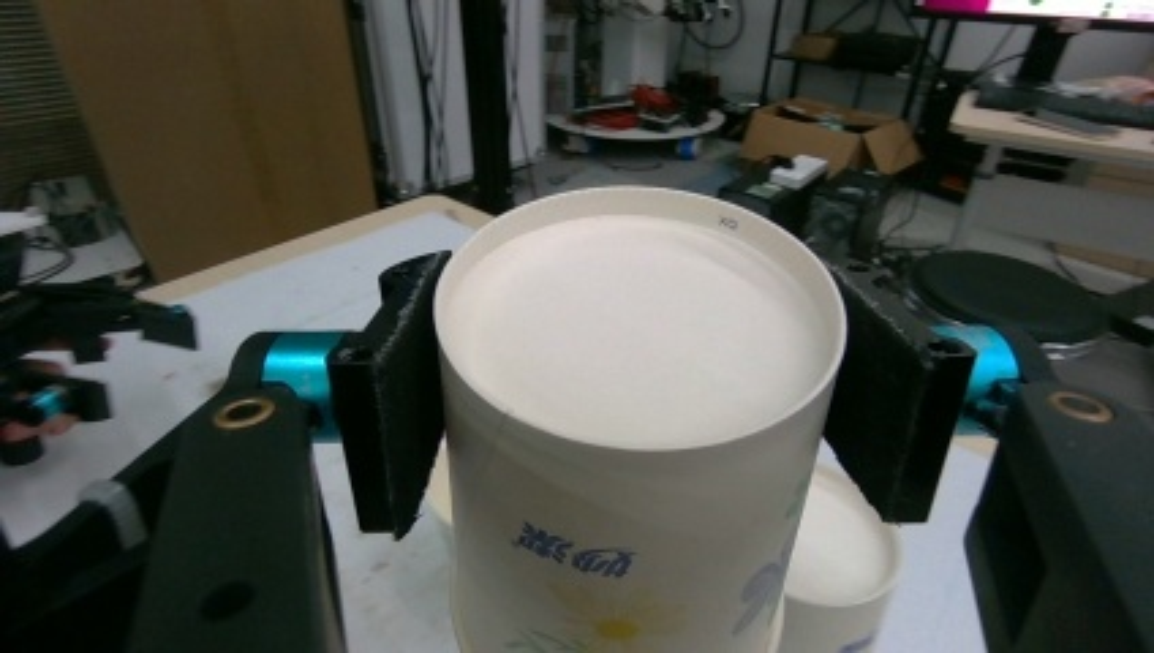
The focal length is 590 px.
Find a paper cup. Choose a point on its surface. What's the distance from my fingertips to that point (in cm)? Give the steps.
Where the fingertips would meet: pixel (623, 371), depth ≈ 11.2 cm
Paper cup: pixel (643, 319), depth ≈ 9.0 cm
Forward = object depth − fingertip depth = 9.0 − 11.2 = -2.2 cm
Right of the fingertips ≈ 0.1 cm
Down from the fingertips ≈ -0.9 cm
Straight-line distance = √(forward² + right² + down²) = √((-2.2)² + 0.1² + (-0.9)²) = 2.4 cm
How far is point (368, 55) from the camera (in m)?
1.89
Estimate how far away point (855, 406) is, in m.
0.09
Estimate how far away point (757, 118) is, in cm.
261.2
